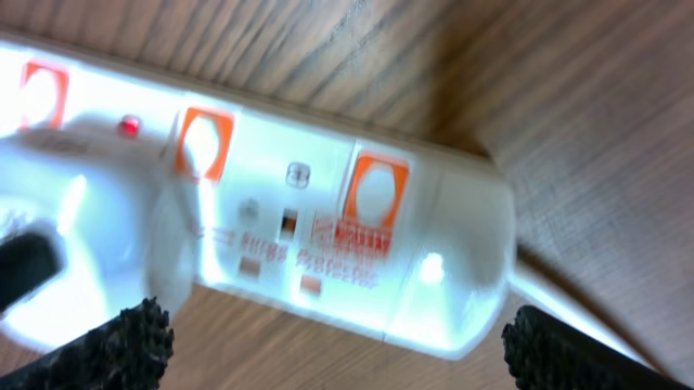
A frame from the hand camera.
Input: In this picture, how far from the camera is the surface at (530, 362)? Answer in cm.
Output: Its depth is about 8.7 cm.
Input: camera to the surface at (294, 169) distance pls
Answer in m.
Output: 0.100 m, roughly.
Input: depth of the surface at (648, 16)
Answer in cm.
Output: It's roughly 9.2 cm from the lens.
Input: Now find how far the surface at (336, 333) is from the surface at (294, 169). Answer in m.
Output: Looks like 0.096 m.
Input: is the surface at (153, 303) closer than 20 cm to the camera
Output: yes
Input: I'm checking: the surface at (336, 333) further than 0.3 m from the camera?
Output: no
